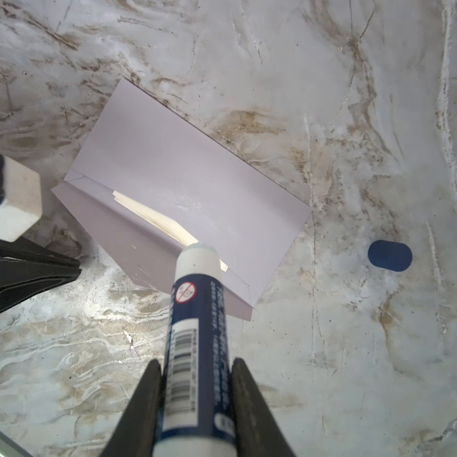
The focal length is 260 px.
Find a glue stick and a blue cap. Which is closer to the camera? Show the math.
Glue stick: at (199, 317), depth ≈ 9.8 cm
Blue cap: at (389, 256), depth ≈ 23.4 cm
Compare the depths: 9.8 < 23.4
Answer: glue stick
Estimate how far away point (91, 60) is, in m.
0.244
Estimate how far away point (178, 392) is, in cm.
7.7
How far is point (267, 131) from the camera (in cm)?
25.0
